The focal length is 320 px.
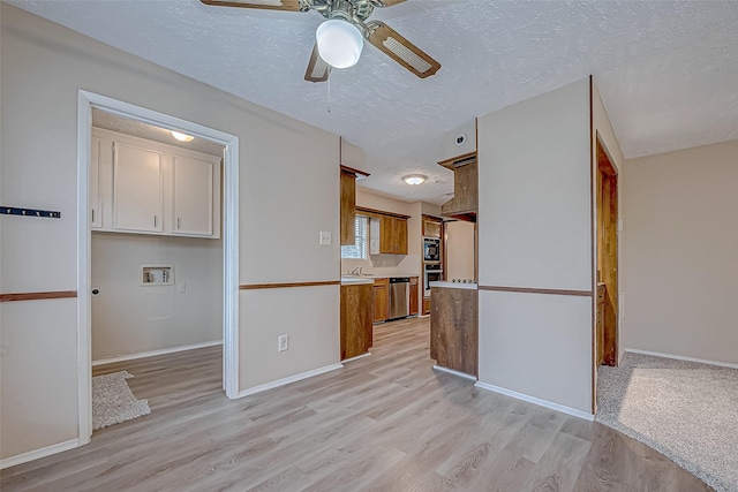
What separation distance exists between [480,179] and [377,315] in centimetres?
359

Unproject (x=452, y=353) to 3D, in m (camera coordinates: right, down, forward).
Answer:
(0.85, 1.10, 3.24)

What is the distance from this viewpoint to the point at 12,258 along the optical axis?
1.75 meters

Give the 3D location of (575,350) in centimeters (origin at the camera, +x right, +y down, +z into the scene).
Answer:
(154, 78, 237)

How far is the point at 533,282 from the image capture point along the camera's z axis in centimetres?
261

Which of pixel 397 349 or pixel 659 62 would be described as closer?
pixel 659 62

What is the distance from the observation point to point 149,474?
1.69 meters

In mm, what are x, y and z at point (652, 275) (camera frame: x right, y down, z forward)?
(3543, 375, 3969)

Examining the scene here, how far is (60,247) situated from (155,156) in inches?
87.4

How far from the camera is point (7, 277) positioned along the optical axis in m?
1.73

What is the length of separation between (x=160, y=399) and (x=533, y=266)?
325cm

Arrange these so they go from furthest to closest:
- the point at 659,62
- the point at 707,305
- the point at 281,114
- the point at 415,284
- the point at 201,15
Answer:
the point at 415,284
the point at 707,305
the point at 281,114
the point at 659,62
the point at 201,15

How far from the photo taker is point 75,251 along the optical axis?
1.94 m

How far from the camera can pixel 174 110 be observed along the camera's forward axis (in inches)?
92.9

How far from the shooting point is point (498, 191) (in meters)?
2.87

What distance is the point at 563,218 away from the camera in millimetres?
2467

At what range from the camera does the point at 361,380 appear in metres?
3.04

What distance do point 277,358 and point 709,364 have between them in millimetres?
4685

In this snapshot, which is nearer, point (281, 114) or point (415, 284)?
point (281, 114)

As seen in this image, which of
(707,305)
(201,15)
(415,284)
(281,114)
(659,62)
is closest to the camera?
(201,15)

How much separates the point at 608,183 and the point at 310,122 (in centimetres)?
343

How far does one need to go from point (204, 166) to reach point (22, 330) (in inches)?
112

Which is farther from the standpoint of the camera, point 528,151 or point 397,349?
point 397,349
